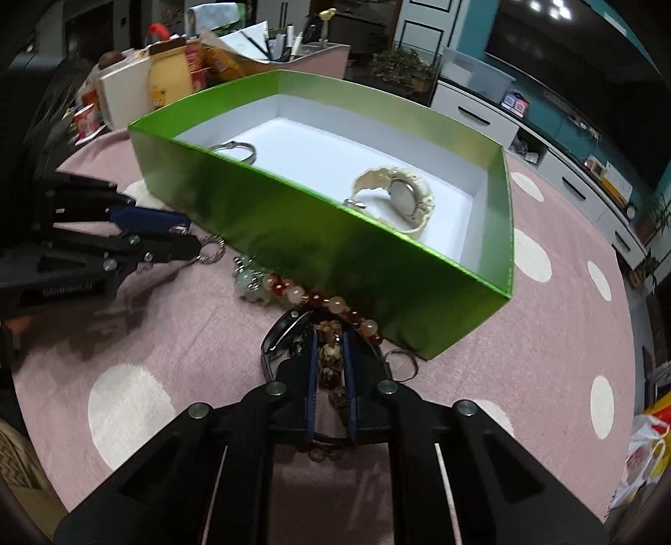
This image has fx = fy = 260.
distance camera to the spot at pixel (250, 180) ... 10.7 centimeters.
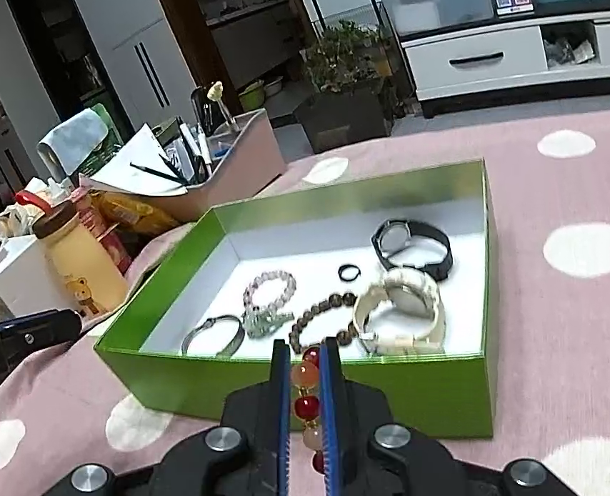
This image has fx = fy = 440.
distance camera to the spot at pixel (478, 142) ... 50.5 centimeters.
